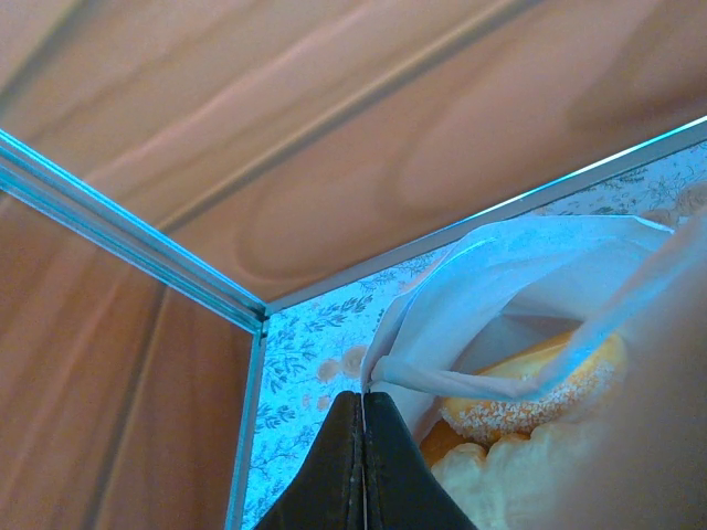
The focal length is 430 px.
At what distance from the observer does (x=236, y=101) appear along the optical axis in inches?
16.26

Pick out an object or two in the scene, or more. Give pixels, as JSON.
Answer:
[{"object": "paper bag", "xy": [519, 277]}, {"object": "sugared orange ring", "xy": [541, 401]}]

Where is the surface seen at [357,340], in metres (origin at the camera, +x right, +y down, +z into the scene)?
(0.004, 0.089, 0.499)

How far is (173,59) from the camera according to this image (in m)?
0.381

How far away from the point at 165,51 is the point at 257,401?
1.321 feet

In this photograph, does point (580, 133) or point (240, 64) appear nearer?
point (240, 64)

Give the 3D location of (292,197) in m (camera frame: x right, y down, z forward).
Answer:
(-0.073, -0.079, 0.508)

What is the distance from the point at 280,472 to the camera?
463mm

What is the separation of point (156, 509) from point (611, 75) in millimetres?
630

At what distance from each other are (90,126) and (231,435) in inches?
16.08

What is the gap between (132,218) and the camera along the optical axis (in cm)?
52.7

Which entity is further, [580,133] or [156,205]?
[156,205]

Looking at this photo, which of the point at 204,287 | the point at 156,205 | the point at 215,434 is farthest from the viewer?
the point at 204,287

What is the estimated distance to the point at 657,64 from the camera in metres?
0.383

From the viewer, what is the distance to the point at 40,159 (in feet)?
1.491

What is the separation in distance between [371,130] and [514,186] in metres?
0.177

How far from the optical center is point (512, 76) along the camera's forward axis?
0.395 metres

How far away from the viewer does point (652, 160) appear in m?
0.409
